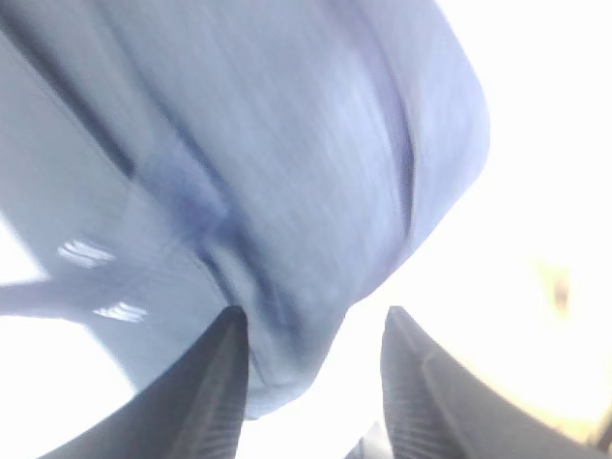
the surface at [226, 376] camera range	0.095 m
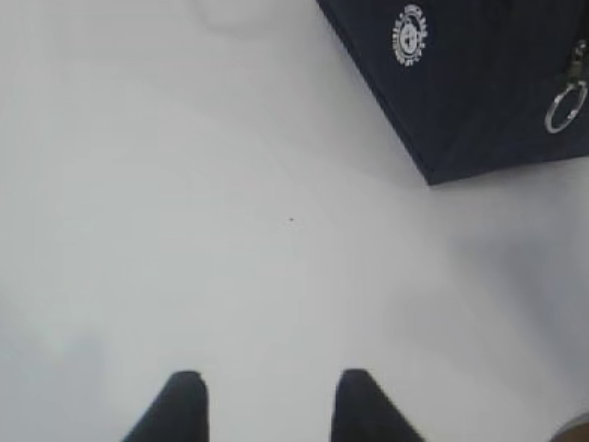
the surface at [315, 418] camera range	0.377 m
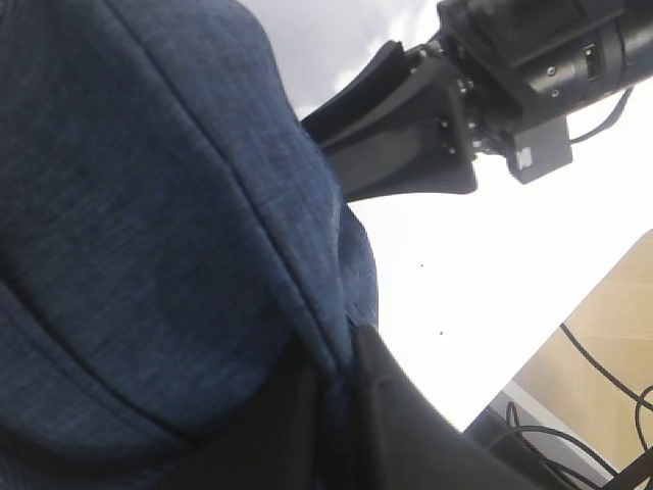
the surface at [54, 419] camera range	0.097 m
